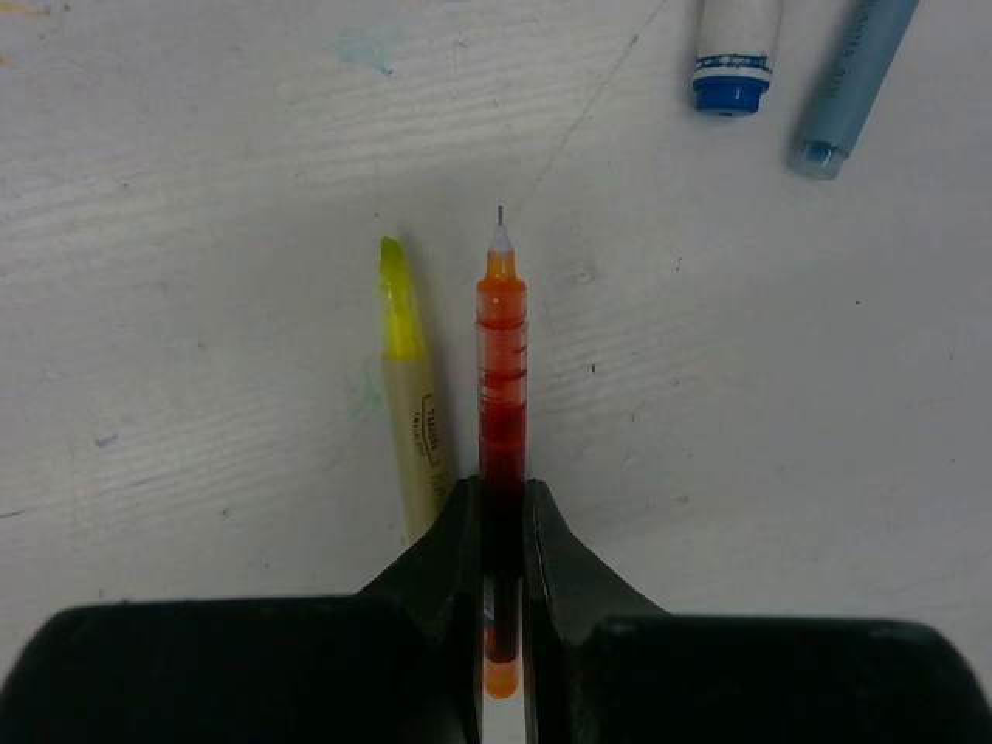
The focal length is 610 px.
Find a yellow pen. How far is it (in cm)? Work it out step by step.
Pixel: (425, 484)
Opposite edges: (386, 391), (433, 384)
Apparent span = √((433 − 386)² + (391 − 384)²) = 48 px
True span ≈ 1.1 cm
Depth = focal length × true span ÷ apparent span = 610 × 1.1 ÷ 48 = 14.0 cm
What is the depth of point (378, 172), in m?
0.131
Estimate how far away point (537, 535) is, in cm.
10.7
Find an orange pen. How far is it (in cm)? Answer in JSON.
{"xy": [501, 293], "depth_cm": 12.8}
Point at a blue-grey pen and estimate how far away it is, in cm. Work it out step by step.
Pixel: (839, 112)
Opposite edges: (829, 73), (876, 94)
Apparent span = √((876 − 829)² + (94 − 73)²) = 51 px
True span ≈ 1.1 cm
Depth = focal length × true span ÷ apparent span = 610 × 1.1 ÷ 51 = 13.2 cm
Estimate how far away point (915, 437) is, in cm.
16.2
